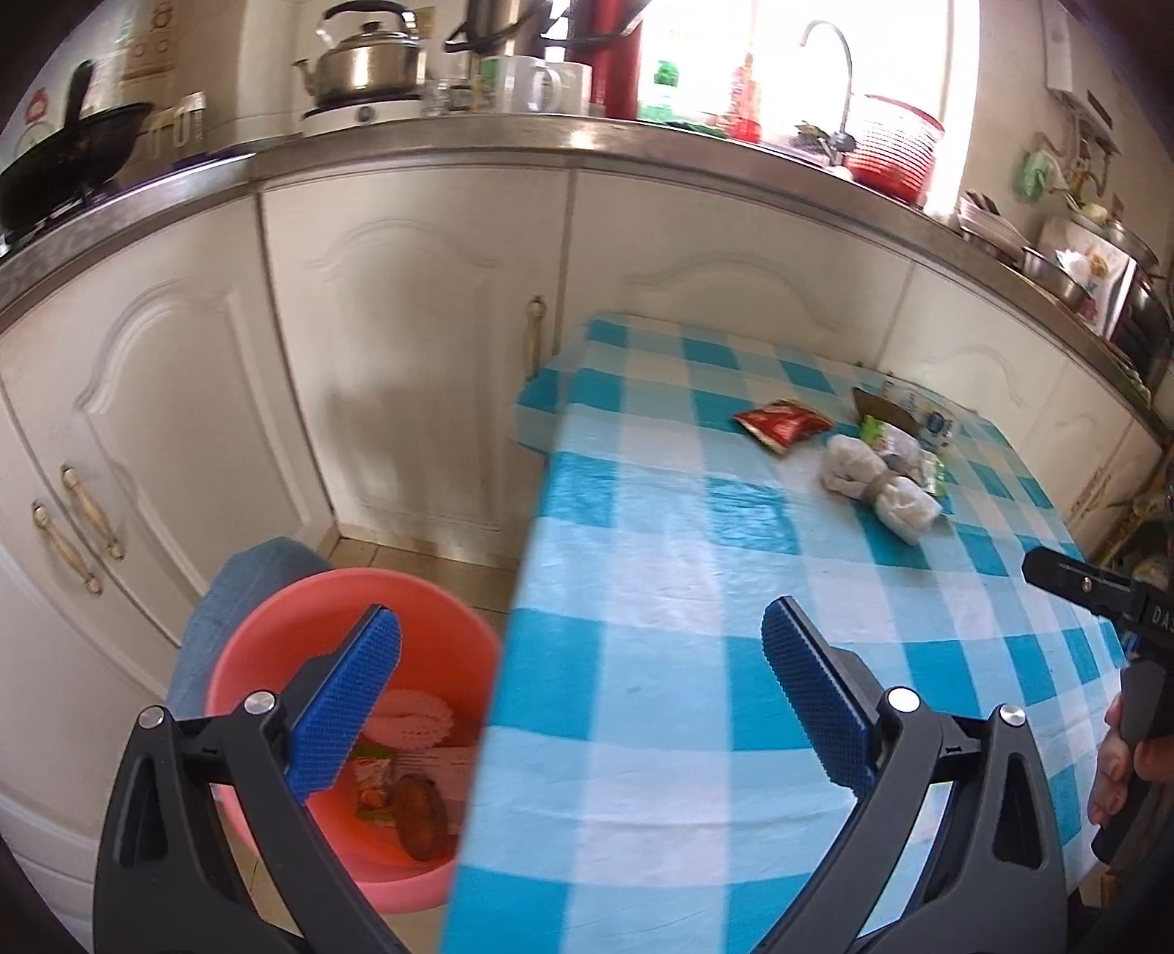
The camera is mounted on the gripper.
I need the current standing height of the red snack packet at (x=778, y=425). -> 0.7 inches.
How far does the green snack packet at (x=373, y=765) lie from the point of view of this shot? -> 13.6 inches.
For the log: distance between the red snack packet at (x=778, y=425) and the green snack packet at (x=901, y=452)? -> 4.1 inches.
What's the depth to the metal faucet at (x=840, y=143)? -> 21.9 inches.
